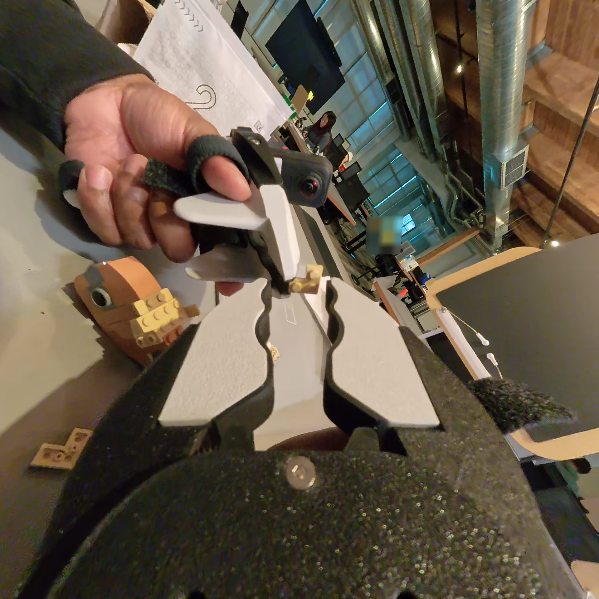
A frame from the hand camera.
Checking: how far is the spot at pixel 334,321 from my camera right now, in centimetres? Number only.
10.1

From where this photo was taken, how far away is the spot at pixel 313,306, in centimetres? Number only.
40.2

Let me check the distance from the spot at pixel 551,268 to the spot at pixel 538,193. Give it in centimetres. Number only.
561.7

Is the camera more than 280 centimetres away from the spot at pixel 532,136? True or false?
True

